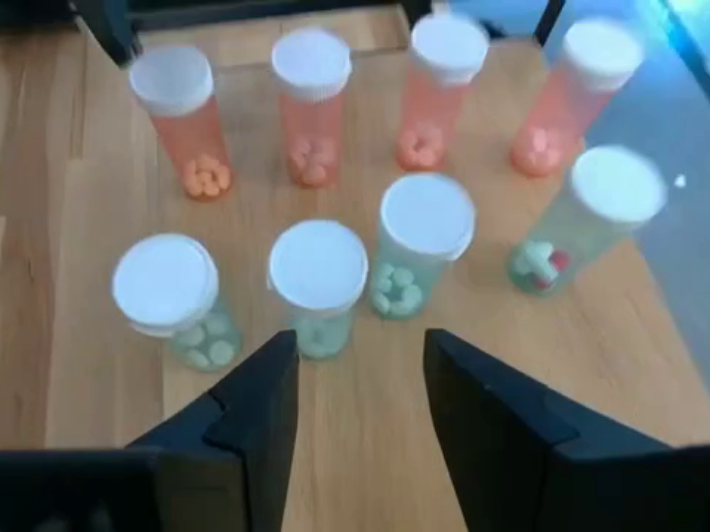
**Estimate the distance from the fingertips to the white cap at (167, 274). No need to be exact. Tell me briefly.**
approx 6 cm

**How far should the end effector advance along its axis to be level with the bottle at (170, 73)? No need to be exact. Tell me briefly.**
About 7 cm along the axis.

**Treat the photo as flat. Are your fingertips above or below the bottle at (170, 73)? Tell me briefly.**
In the photo, the fingertips are below the bottle at (170, 73).

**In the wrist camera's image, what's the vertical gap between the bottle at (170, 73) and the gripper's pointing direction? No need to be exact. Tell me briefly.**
6 cm up relative to the gripper axis.

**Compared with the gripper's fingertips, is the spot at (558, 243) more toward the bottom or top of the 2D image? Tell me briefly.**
The spot at (558, 243) is nearer the top of the 2D image than the gripper's fingertips.

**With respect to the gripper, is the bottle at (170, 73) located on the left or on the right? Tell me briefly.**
Should be left.

